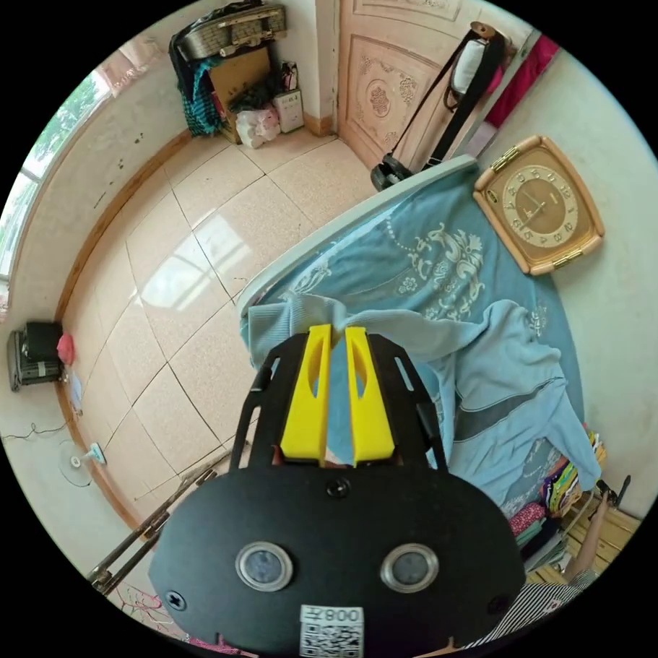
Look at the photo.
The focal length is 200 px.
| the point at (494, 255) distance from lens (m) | 0.567 |
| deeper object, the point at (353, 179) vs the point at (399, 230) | point at (353, 179) |
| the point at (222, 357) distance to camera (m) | 1.131 |
